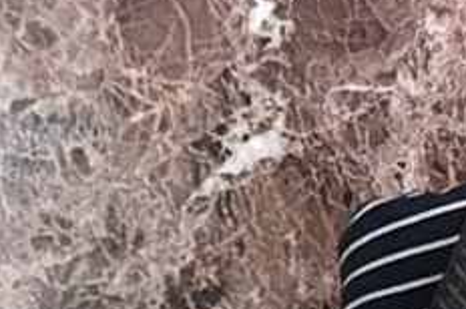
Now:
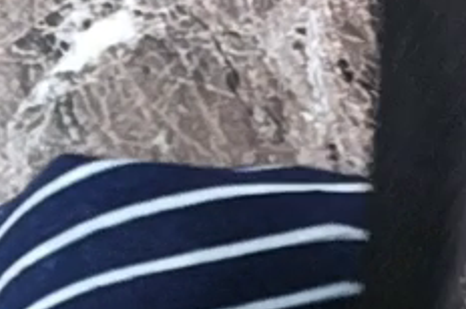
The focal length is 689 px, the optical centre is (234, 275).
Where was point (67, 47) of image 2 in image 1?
[230, 153]
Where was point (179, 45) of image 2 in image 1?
[312, 165]
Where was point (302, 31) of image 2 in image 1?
[402, 164]
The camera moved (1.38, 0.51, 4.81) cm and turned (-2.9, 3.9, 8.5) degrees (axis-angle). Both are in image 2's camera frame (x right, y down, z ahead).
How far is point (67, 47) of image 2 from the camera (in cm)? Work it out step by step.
Same point in image 1: (230, 153)
Lens distortion: too large to triangulate
Depth ≈ 12.3 cm
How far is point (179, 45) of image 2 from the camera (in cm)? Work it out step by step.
Same point in image 1: (312, 165)
Lens distortion: too large to triangulate
Depth ≈ 12.8 cm
